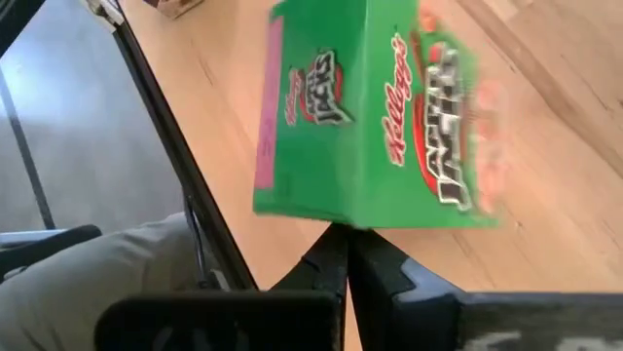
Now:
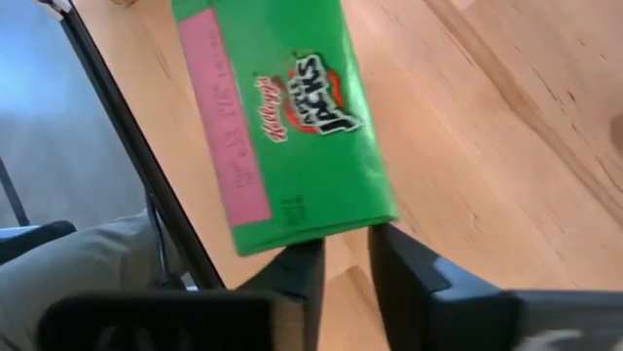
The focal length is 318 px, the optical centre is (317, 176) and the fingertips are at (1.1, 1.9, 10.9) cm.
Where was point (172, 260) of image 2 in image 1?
[208, 260]
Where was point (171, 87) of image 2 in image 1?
[215, 93]
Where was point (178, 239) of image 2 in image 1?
[214, 239]
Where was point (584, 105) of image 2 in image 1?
out of view
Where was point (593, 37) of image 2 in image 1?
out of view
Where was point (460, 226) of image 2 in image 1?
[505, 234]
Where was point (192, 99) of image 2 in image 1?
[233, 105]
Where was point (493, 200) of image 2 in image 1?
[538, 208]
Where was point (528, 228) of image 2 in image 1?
[577, 238]
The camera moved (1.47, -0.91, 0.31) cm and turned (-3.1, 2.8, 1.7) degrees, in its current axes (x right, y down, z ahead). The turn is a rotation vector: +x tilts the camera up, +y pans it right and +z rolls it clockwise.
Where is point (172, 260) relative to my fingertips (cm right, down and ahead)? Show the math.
Match in image 1: (208, 260)
Lens distortion: small
Corrected for the turn = (208, 260) rotated by (3.1, -2.8, -1.7) degrees = (194, 247)
Shift in x = 194 - 172 = 22 px
Pixels from centre = 194 - 317 = -123 px
Depth = (focal length * move right - pixels from centre * move ahead) / shift = (318 * 1.47 - (-123) * 0.31) / 22 = (467.46 - (-38.13)) / 22 = 505.59 / 22 = 23.0 cm
Right of the camera = (x - centre x) * depth / focal length = (172 - 317) * 23.0 / 318 = -10.5 cm
Down from the camera = (y - centre y) * depth / focal length = (260 - 176) * 23.0 / 318 = 6.1 cm
From the fingertips = (right, down, depth) - fingertips = (-10.5, 6.1, 23.0) - (1.1, 1.9, 10.9) = (-11.6, 4.2, 12.1) cm
Between the fingers? no
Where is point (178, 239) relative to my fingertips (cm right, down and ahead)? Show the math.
Match in image 1: (214, 239)
Lens distortion: small
Corrected for the turn = (214, 239) rotated by (3.1, -2.8, -1.7) degrees = (199, 225)
Shift in x = 199 - 178 = 21 px
Pixels from centre = 199 - 317 = -118 px
Depth = (focal length * move right - pixels from centre * move ahead) / shift = (318 * 1.47 - (-118) * 0.31) / 21 = (467.46 - (-36.58)) / 21 = 504.04 / 21 = 24.0 cm
Right of the camera = (x - centre x) * depth / focal length = (178 - 317) * 24.0 / 318 = -10.5 cm
Down from the camera = (y - centre y) * depth / focal length = (239 - 176) * 24.0 / 318 = 4.8 cm
From the fingertips = (right, down, depth) - fingertips = (-10.5, 4.8, 24.0) - (1.1, 1.9, 10.9) = (-11.6, 2.9, 13.1) cm
Between the fingers? no
